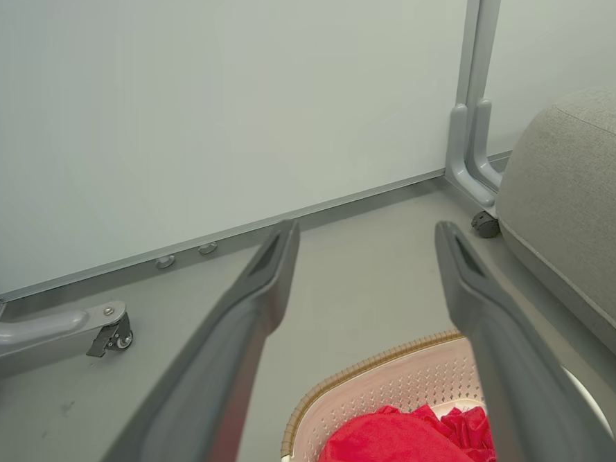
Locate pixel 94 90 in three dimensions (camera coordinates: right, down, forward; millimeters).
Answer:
(-301, -201, 511)

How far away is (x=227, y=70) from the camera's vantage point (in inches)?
21.21

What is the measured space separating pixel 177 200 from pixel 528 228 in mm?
604

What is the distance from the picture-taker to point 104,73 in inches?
19.72

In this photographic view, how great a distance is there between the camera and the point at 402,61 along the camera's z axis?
0.60m

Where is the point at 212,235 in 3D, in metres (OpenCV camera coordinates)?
(-0.188, 0.007, 0.719)

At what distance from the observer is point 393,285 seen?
2.117ft

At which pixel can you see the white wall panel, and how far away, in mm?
[191,114], 566 mm

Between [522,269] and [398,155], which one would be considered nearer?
[522,269]

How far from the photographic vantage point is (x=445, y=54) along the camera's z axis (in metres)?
0.61

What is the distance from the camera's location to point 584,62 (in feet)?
2.31

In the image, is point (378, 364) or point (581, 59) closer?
point (378, 364)

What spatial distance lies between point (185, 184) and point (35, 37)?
279mm

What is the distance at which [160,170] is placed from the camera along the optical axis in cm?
60.8

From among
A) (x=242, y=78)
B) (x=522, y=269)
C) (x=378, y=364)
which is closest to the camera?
(x=378, y=364)

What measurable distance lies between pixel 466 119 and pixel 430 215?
0.23 metres

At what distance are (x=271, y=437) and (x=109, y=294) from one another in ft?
1.49

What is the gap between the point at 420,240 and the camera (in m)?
0.72
